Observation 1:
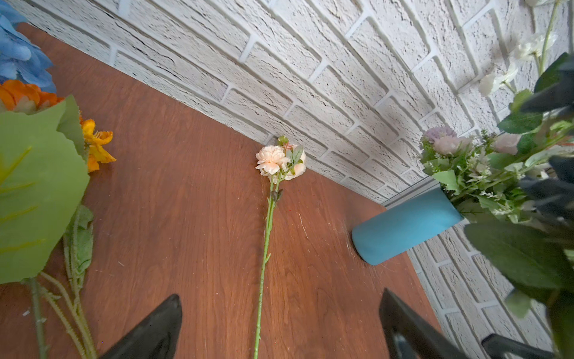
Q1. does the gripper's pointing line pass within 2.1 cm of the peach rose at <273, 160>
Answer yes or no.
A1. no

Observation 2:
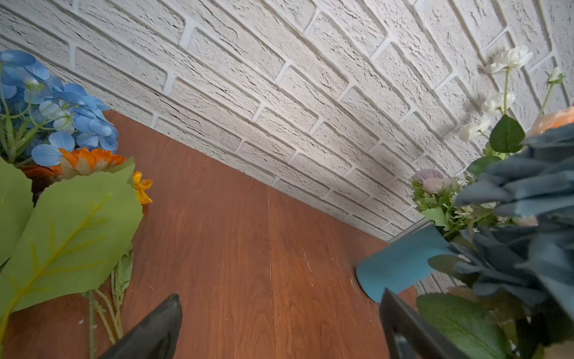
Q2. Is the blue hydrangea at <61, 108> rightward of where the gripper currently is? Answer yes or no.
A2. no

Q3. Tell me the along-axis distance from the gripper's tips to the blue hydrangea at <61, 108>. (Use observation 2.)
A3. roughly 18.4 cm

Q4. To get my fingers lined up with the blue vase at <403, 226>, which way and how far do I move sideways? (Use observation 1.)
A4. 26.5 cm right

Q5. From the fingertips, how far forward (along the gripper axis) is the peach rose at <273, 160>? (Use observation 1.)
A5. roughly 32.3 cm

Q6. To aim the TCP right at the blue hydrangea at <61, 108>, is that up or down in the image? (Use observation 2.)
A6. up

